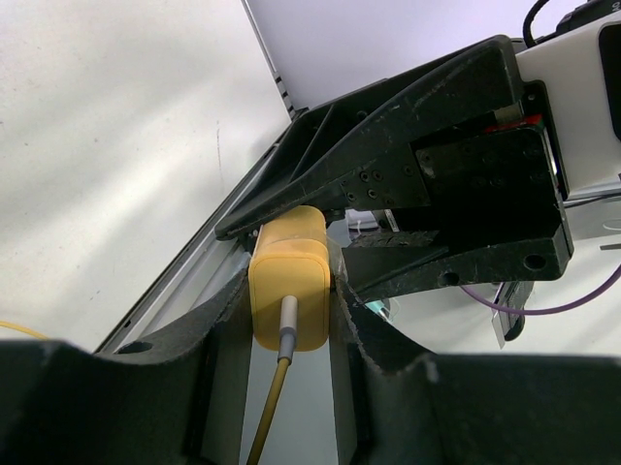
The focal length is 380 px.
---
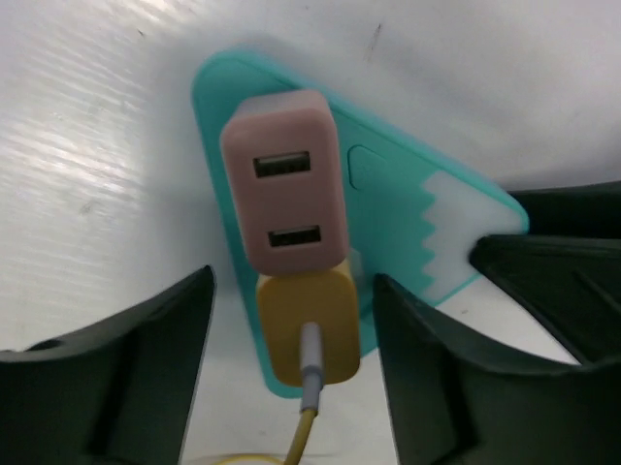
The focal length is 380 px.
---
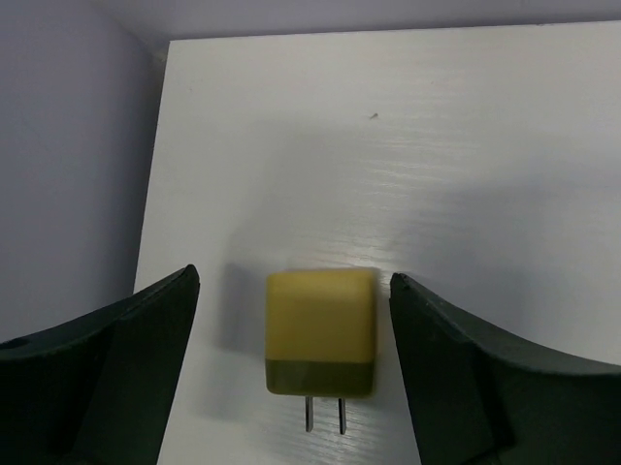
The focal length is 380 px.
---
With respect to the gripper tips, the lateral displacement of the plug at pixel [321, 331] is 1.0cm right.
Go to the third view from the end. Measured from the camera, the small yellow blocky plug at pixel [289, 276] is 12.7cm away.
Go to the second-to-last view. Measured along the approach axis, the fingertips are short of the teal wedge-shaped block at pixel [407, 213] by 1.4cm.
